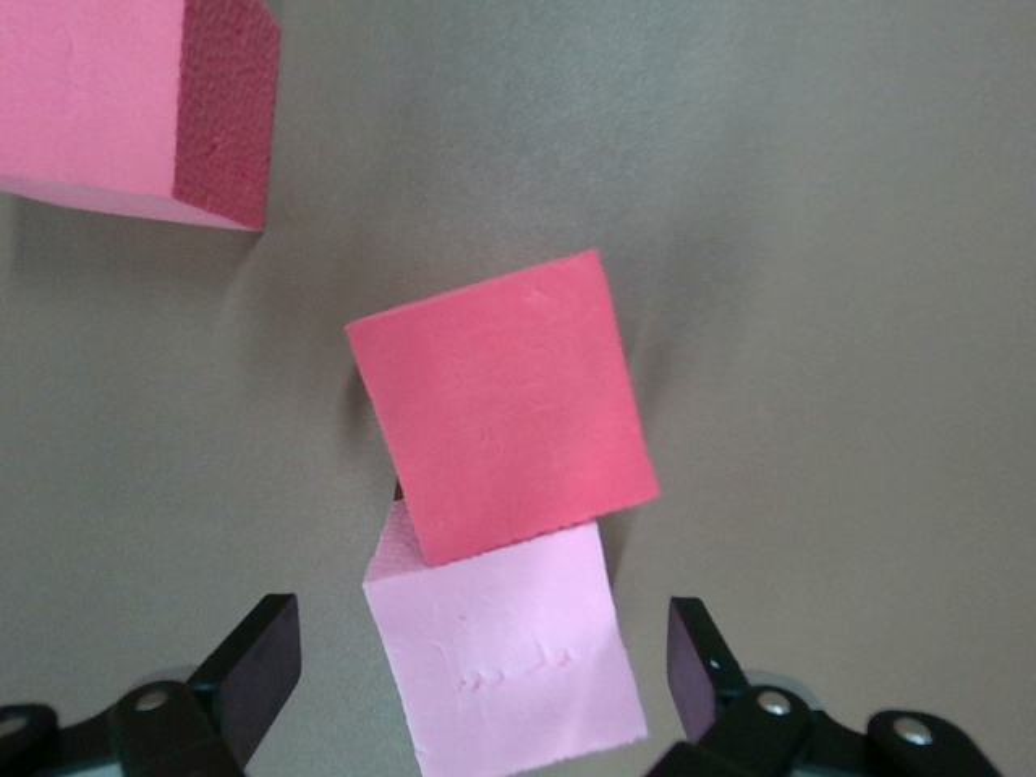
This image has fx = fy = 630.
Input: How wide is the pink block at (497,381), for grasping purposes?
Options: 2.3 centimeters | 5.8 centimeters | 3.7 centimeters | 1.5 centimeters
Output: 5.8 centimeters
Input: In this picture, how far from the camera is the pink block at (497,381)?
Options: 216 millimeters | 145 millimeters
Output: 145 millimeters
